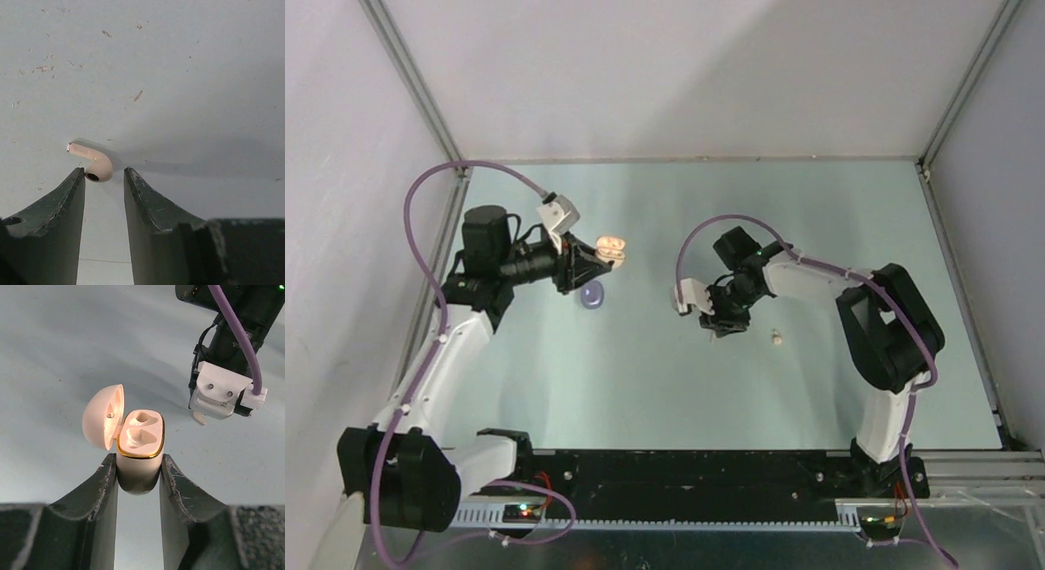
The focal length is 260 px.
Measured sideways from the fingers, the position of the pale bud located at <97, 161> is 0.4 cm left.
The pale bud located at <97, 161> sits 15.6 cm from the camera.
